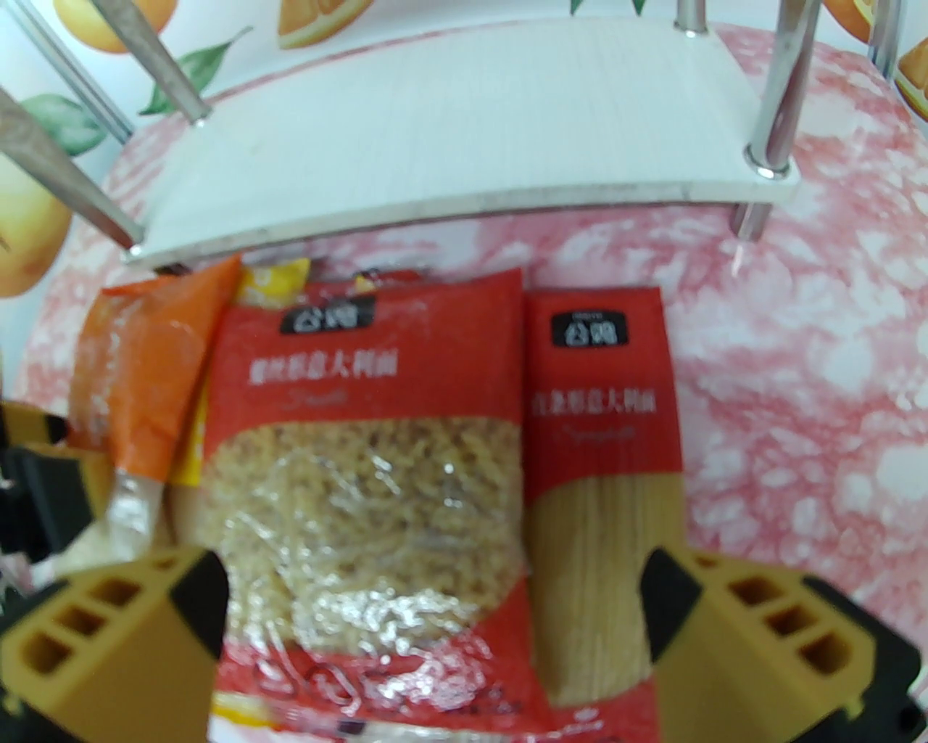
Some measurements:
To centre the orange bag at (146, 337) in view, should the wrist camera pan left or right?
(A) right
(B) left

B

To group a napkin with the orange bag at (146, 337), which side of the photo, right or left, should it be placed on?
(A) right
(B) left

B

